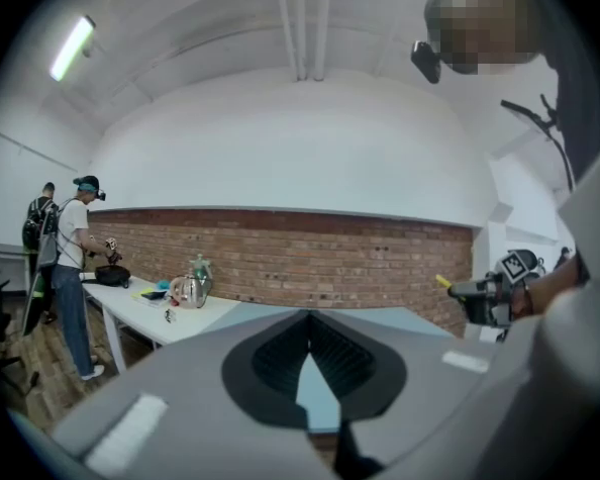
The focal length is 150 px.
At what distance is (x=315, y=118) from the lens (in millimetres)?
1001

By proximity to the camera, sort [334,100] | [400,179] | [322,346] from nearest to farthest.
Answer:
[322,346] → [400,179] → [334,100]

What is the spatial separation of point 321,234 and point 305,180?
38.2 cm

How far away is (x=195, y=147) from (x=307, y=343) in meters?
1.521

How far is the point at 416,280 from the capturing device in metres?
1.001

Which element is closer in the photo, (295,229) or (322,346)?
(322,346)

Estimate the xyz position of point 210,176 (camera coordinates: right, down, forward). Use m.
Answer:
(-0.650, -0.459, 0.980)

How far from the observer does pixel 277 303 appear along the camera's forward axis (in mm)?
1014

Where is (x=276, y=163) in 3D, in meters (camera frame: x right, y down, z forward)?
(-0.163, -0.520, 0.970)

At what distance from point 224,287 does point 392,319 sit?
114.0 centimetres

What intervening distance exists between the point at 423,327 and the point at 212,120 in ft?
6.985

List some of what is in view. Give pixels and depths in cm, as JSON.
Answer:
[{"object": "blue worktop", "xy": [405, 320], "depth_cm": 74.4}]

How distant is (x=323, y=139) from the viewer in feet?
3.208

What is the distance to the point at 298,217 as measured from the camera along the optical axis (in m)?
1.067

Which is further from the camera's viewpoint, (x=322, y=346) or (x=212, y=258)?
(x=212, y=258)

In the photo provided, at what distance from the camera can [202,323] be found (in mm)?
633

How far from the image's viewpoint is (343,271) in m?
1.025

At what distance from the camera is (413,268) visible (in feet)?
3.316
